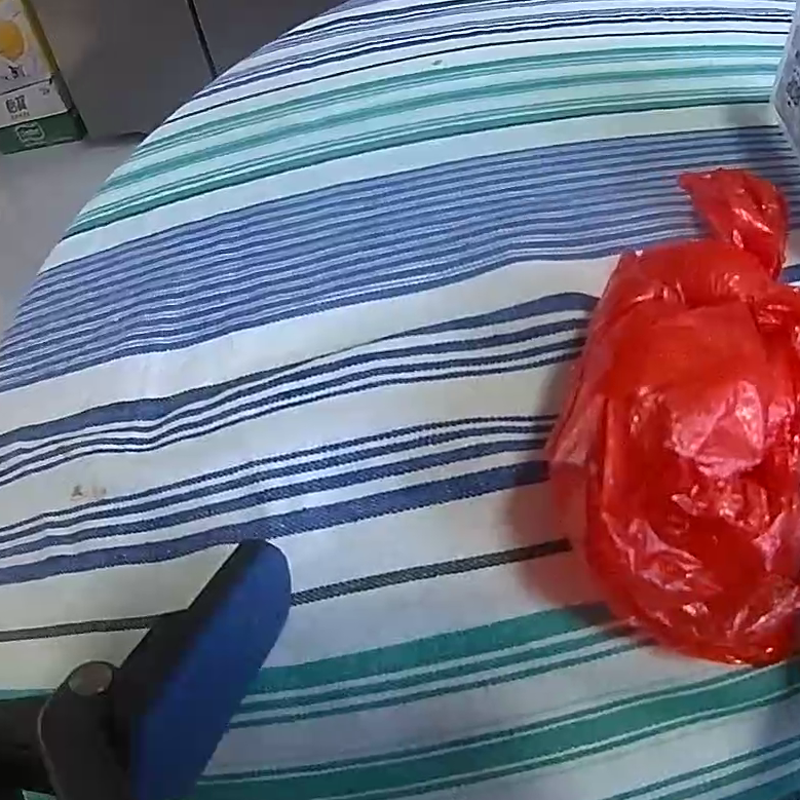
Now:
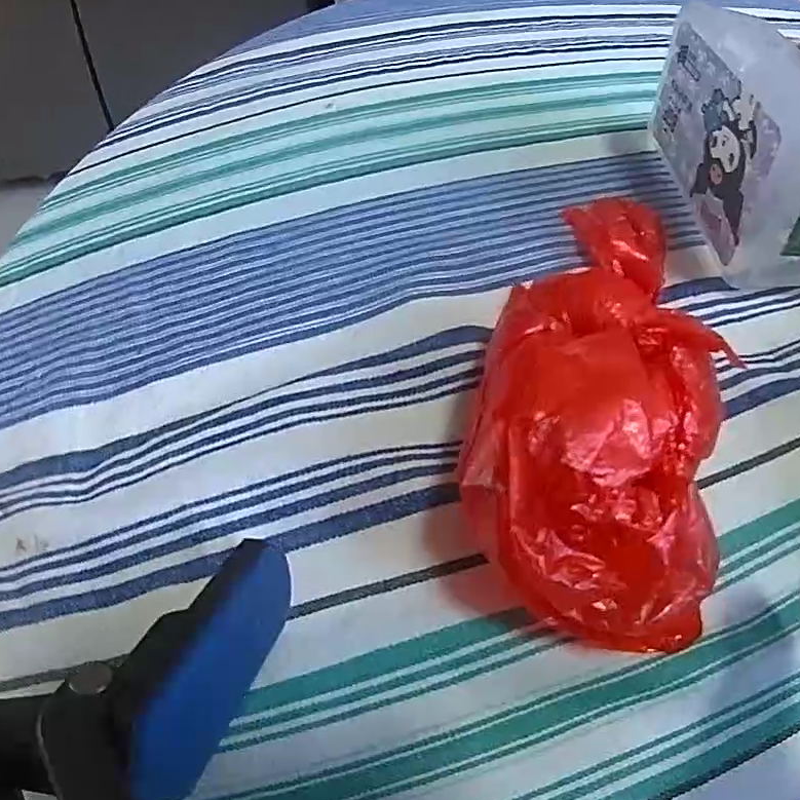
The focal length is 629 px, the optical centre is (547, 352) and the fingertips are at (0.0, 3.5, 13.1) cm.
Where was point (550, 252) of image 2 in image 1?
[663, 221]
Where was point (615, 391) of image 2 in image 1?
[729, 371]
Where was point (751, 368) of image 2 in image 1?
out of view
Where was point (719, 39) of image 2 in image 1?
out of view
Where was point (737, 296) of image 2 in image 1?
out of view
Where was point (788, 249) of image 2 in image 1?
out of view
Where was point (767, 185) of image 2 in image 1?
out of view
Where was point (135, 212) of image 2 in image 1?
[229, 160]
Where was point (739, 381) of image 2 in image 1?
out of view
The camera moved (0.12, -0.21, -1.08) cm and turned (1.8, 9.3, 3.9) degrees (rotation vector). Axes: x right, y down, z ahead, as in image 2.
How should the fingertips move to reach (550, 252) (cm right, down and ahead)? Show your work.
In image 1: (663, 221)
Lens distortion: too large to triangulate
Depth by eye ~ 17.4 cm
Right of the camera = (x - centre x) * depth / focal length = (550 - 547) * 17.4 / 629 = 0.1 cm
Down from the camera = (y - centre y) * depth / focal length = (252 - 352) * 17.4 / 629 = -2.8 cm
From the fingertips = (right, down, depth) - fingertips = (0.1, -2.8, 17.4) - (0.0, 3.5, 13.1) = (0.1, -6.3, 4.3) cm
If I closed now, would that point be between the fingertips? no
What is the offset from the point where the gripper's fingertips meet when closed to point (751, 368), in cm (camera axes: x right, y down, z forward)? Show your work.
In image 1: out of view, so can't triangulate
Depth by eye ~ 15.7 cm
Right of the camera ~ 5.3 cm
Down from the camera ~ 0.4 cm
From the fingertips = (right, down, depth) - fingertips = (5.3, 0.4, 15.7) - (0.0, 3.5, 13.1) = (5.3, -3.1, 2.6) cm
If I closed now, would that point be between the fingertips? no
